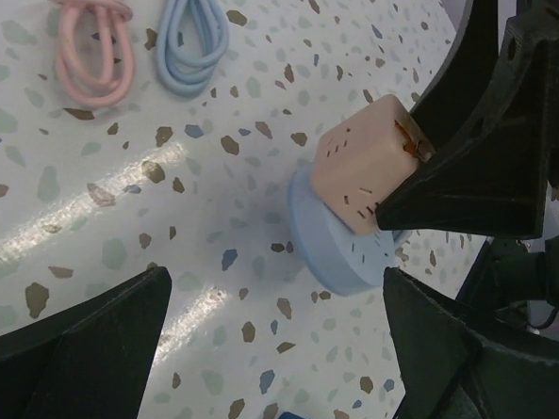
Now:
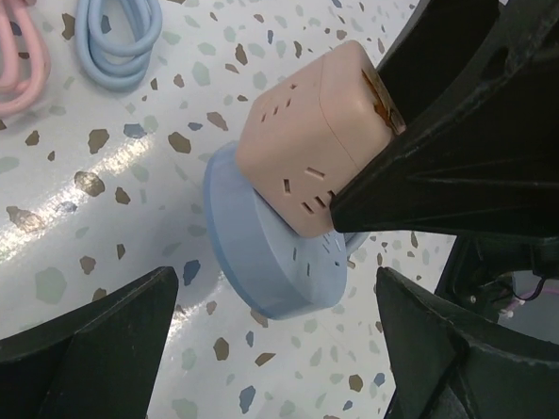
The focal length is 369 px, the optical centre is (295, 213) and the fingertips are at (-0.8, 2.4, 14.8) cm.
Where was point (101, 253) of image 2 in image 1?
[156, 232]
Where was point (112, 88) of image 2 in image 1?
[180, 93]
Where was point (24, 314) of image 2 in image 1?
[92, 275]
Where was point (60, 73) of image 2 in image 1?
[140, 77]
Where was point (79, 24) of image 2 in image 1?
[160, 38]
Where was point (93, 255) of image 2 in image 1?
[150, 233]
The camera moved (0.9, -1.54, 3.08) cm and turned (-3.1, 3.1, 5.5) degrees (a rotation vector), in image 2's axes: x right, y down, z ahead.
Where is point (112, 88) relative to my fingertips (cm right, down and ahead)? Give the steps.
In image 1: (180, 93)
Lens distortion: small
With the camera's turn undone = (180, 93) rotated by (3.1, -3.1, -5.5) degrees = (143, 81)
Disparity in x = 143 - 112 = 31 px
Pixels from centre = 143 - 295 = -152 px
Depth = (focal length * move right - pixels from centre * move ahead) / disparity = (369 * 0.9 - (-152) * 3.08) / 31 = (332.1 - (-468.16)) / 31 = 800.26 / 31 = 25.8 cm
Right of the camera ~ -13.0 cm
Down from the camera ~ -8.9 cm
From the fingertips = (right, down, depth) - fingertips = (-13.0, -8.9, 25.8) - (-0.8, 2.4, 14.8) = (-12.2, -11.3, 11.0) cm
Is that point where the fingertips would close? no
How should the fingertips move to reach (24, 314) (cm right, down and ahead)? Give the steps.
In image 1: (92, 275)
Lens distortion: small
With the camera's turn undone = (92, 275) rotated by (3.1, -3.1, -5.5) degrees = (73, 277)
Disparity in x = 73 - 24 = 49 px
Pixels from centre = 73 - 295 = -222 px
Depth = (focal length * move right - pixels from centre * move ahead) / disparity = (369 * 0.9 - (-222) * 3.08) / 49 = (332.1 - (-683.76)) / 49 = 1015.86 / 49 = 20.7 cm
Right of the camera ~ -15.4 cm
Down from the camera ~ 5.8 cm
From the fingertips = (right, down, depth) - fingertips = (-15.4, 5.8, 20.7) - (-0.8, 2.4, 14.8) = (-14.6, 3.4, 5.9) cm
Is that point where the fingertips would close? no
